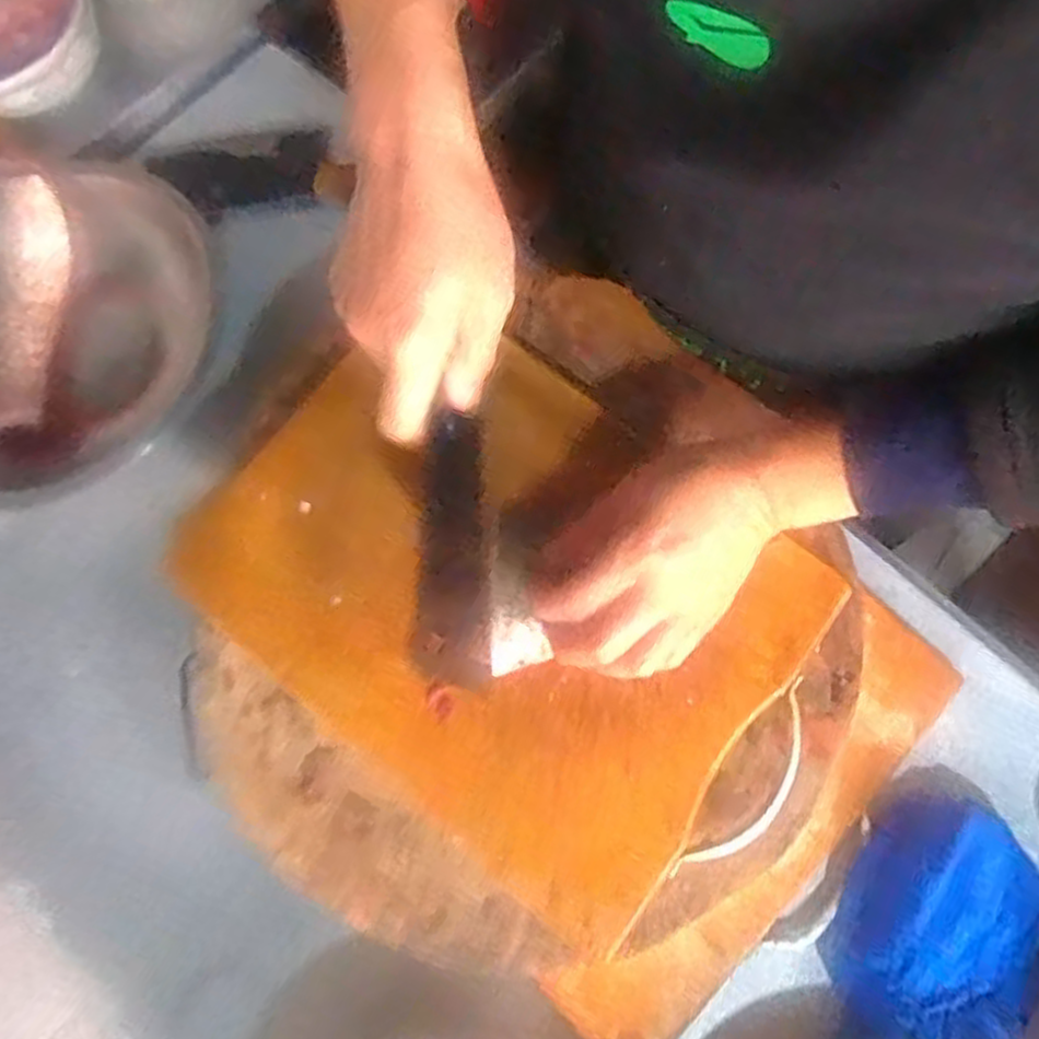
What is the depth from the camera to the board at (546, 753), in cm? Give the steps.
Edge pixels: (191, 506), (685, 849)
Real span across the view ≈ 37.2 cm
Span in the image = √((685 − 191)² + (849 − 506)²) = 601 px
Focal length ≈ 830 px
Distance from the camera = focal length × real span ÷ span in the image = 830 × 37.2 ÷ 601 = 51.4 cm
